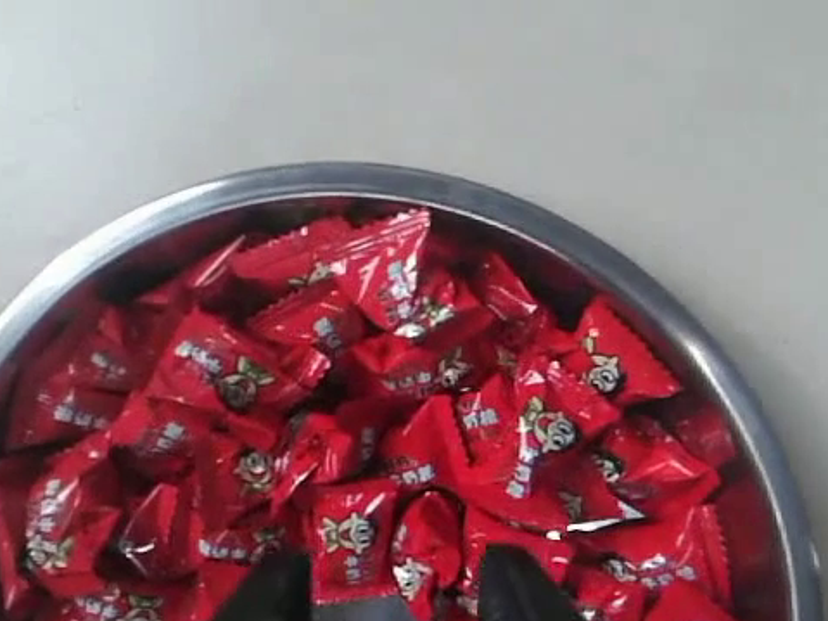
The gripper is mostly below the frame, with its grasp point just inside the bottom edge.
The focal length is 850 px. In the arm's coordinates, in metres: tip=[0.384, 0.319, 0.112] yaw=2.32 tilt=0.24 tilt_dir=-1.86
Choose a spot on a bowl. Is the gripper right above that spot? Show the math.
Bowl: pixel (158, 237)
Going straight down, the gripper lands at: (444, 436)
Gap right in the picture ≈ -0.072 m
Gap up in the picture ≈ 0.052 m
Picture right, in the arm's axes = (cos(yaw), sin(yaw)) = (cos(2.32), sin(2.32)) = (-0.681, 0.732)
Picture up, in the arm's axes = (-sin(yaw), cos(yaw)) = (-0.732, -0.681)
Move = gap right · picture right + gap up · picture up = -0.072 · (-0.681, 0.732) + 0.052 · (-0.732, -0.681) = (0.011, -0.088) m
Goal = tip + move = (0.384, 0.319) + (0.011, -0.088) = (0.395, 0.231) m
Distance to move = √(0.011² + (-0.088)²) = 0.089 m
Lined up (within 0.02 m)? 0.089 ≥ 0.02, so no
